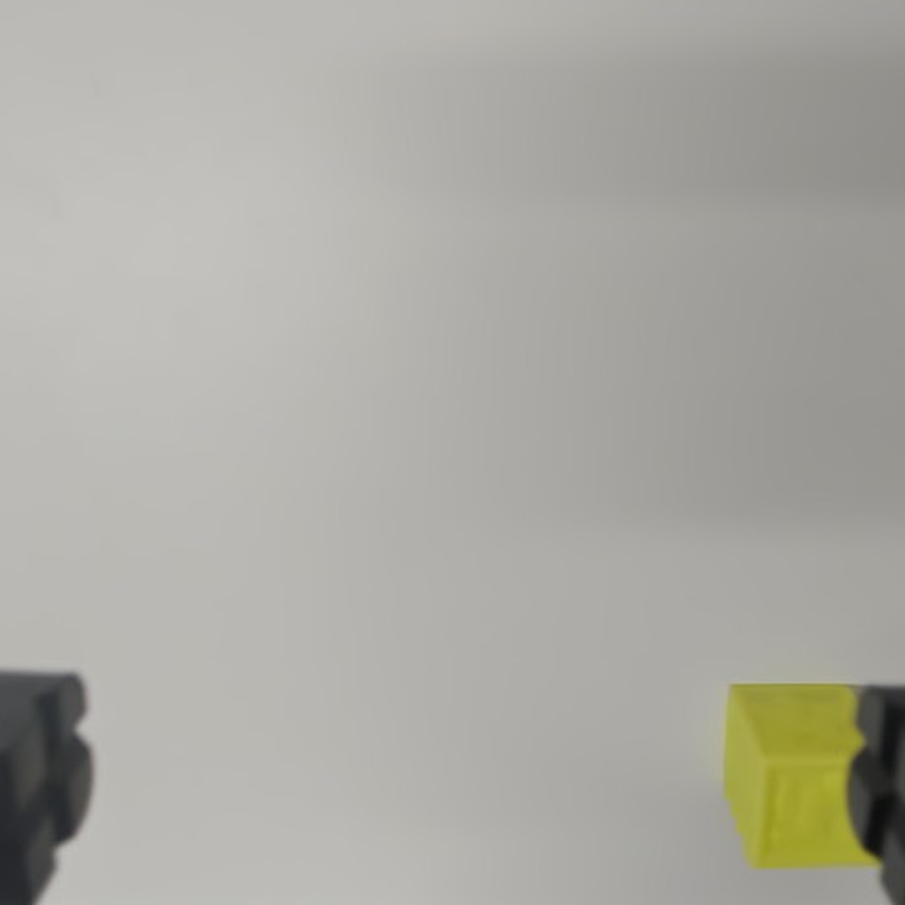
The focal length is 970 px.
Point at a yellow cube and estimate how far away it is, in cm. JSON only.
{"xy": [794, 775], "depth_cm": 39.8}
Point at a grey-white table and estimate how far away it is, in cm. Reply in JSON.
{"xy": [466, 463], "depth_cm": 41.7}
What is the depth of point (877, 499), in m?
0.417
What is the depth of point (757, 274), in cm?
39.2
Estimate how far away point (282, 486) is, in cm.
42.2
